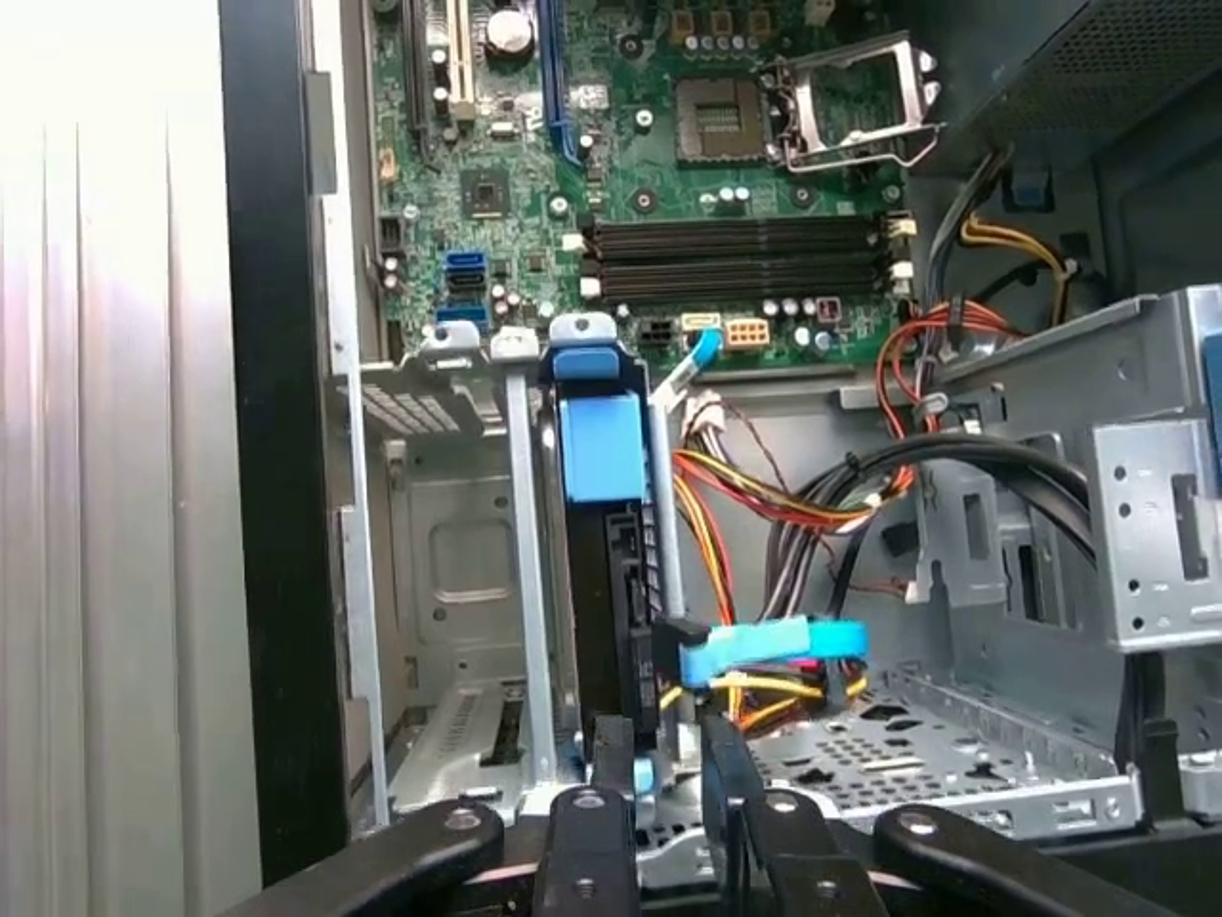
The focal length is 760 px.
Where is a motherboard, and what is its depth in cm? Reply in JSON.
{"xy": [587, 153], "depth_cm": 34.4}
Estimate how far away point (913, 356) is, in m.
0.35
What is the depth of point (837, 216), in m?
0.35
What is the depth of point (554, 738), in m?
0.20
